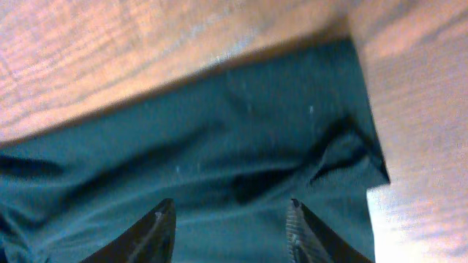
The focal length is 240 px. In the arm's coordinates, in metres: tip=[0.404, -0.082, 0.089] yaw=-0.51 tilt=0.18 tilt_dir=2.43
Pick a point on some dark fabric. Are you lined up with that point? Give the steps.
Dark fabric: at (257, 138)
Going straight down, the gripper lands at: (255, 127)
Offset right in the picture ≈ 0.003 m
Offset up in the picture ≈ -0.009 m
Picture right, in the arm's axes = (cos(yaw), sin(yaw)) = (cos(-0.51), sin(-0.51)) = (0.873, -0.488)
Picture up, in the arm's axes = (-sin(yaw), cos(yaw)) = (0.488, 0.873)
Move = offset right × picture right + offset up × picture up = 0.003 × (0.873, -0.488) + (-0.009) × (0.488, 0.873) = (-0.002, -0.009) m
Goal = tip + move = (0.404, -0.082) + (-0.002, -0.009) = (0.402, -0.091) m
Distance to move = √((-0.002)² + (-0.009)²) = 0.009 m
Lined up (within 0.02 m)? 0.009 < 0.02, so yes
